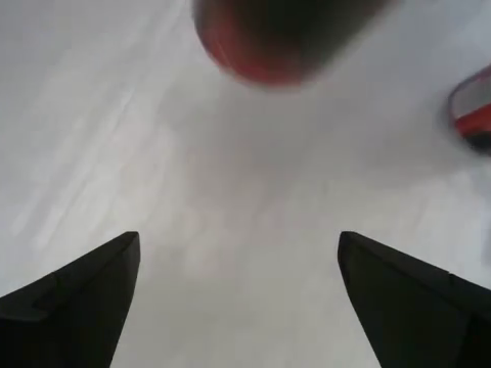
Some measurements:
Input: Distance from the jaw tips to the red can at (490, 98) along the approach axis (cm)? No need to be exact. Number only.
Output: 12
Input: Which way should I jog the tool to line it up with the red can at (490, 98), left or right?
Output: right
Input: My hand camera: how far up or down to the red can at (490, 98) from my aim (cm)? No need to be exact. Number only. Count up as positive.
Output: 4
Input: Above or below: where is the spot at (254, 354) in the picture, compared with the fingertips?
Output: below
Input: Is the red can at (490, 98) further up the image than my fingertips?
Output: yes
